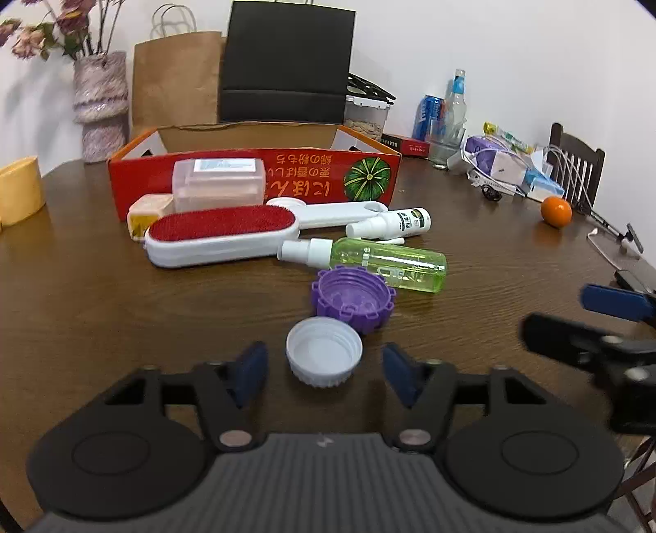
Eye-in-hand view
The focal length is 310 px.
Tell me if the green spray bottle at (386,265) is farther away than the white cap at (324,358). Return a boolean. true
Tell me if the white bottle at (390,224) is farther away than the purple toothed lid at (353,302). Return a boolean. true
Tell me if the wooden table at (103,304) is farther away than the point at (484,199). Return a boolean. false
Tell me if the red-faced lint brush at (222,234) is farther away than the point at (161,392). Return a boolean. true
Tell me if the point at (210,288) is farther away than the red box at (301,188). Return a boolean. false
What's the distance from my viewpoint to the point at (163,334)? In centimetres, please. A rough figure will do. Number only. 17
